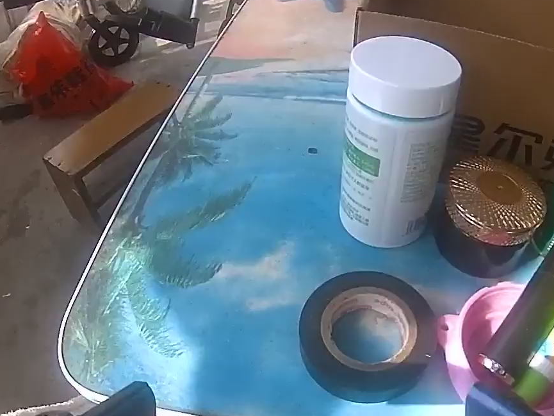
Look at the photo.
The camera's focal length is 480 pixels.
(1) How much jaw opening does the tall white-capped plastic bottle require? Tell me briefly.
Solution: Just about 0.051m.
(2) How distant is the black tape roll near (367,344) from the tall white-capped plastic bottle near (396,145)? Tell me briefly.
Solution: Just about 0.097m.
